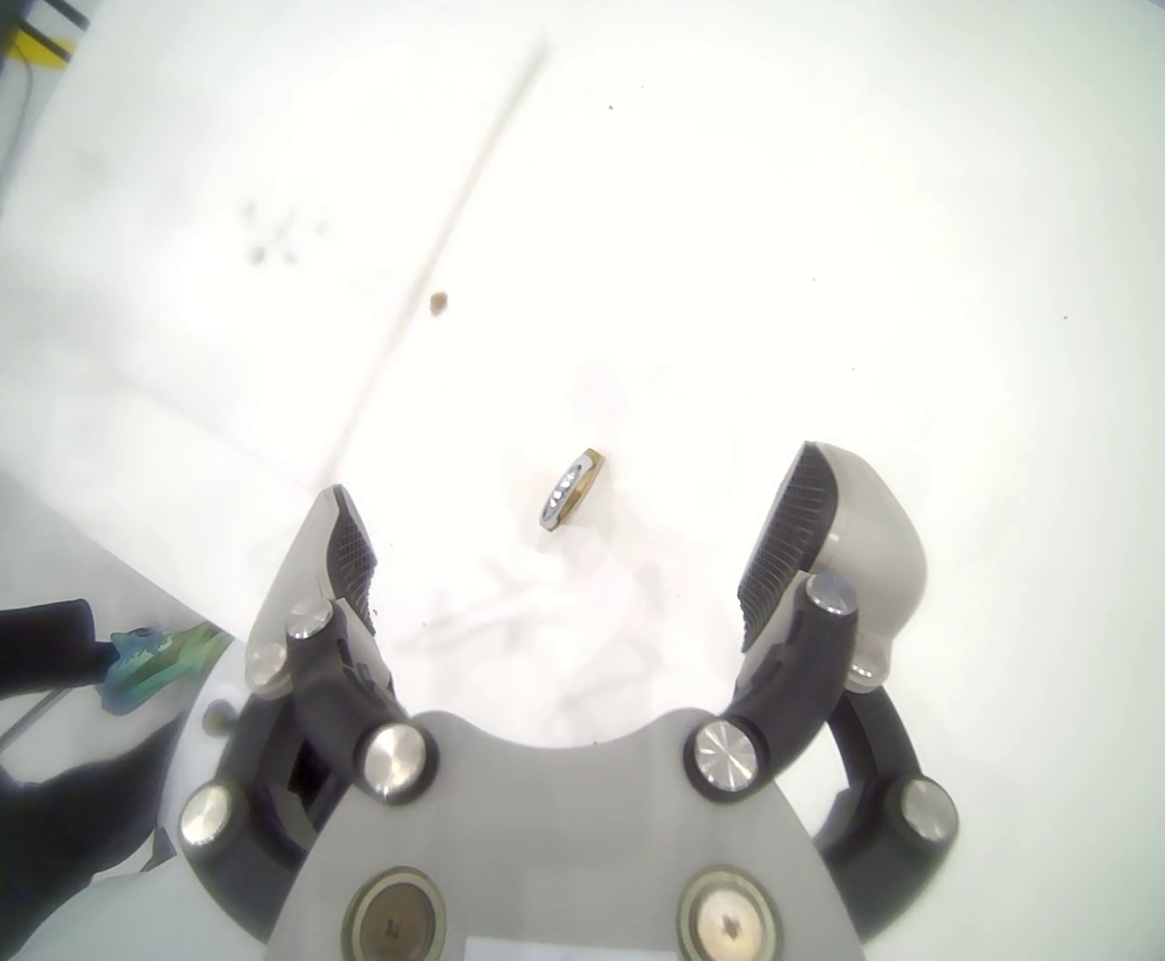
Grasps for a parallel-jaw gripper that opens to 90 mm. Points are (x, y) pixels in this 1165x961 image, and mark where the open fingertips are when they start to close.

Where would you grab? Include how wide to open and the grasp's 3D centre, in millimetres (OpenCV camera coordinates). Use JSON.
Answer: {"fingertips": [[548, 470], [597, 503]], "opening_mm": 30, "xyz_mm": [0, 12, 223]}

